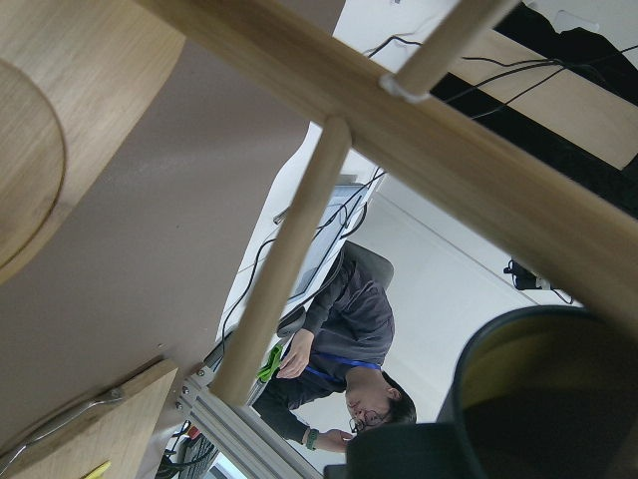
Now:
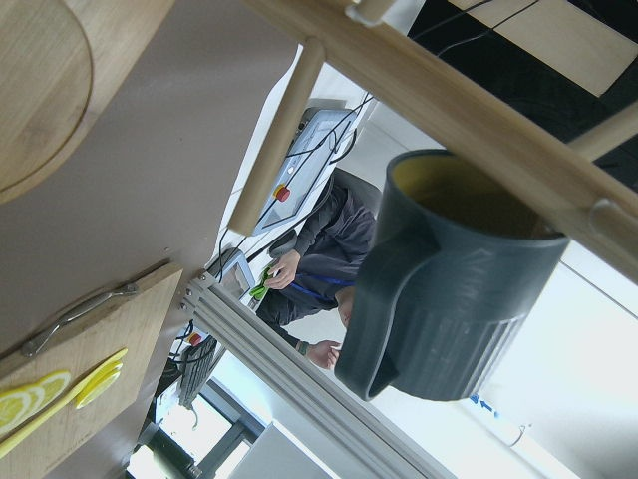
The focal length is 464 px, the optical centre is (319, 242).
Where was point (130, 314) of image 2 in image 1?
[114, 423]
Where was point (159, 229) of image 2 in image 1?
[150, 324]
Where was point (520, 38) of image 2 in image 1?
[534, 113]
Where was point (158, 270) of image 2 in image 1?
[149, 369]
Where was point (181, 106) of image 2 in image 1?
[178, 191]
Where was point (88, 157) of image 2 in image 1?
[62, 253]
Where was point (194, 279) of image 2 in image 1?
[192, 375]
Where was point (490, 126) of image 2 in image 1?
[602, 238]
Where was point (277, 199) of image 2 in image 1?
hidden
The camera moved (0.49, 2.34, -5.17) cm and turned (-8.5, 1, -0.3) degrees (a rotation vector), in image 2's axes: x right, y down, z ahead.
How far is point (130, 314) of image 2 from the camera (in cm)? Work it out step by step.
In image 1: (114, 423)
Lens distortion: small
Corrected for the turn = (114, 423) rotated by (8.5, -1, 0.3) degrees = (113, 348)
Disparity in y = 348 - 314 = 34 px
Pixels from centre = 348 - 242 = 106 px
Depth = (focal length * move down - pixels from centre * move ahead) / disparity = (464 * 2.34 - 106 * (-5.17)) / 34 = (1085.76 - (-548.02)) / 34 = 1633.78 / 34 = 48.1 cm
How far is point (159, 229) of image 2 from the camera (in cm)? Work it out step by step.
In image 1: (150, 324)
Lens distortion: small
Corrected for the turn = (150, 324) rotated by (8.5, -1, 0.3) degrees = (143, 254)
Disparity in y = 254 - 229 = 25 px
Pixels from centre = 254 - 242 = 12 px
Depth = (focal length * move down - pixels from centre * move ahead) / disparity = (464 * 2.34 - 12 * (-5.17)) / 25 = (1085.76 - (-62.04)) / 25 = 1147.8 / 25 = 45.9 cm
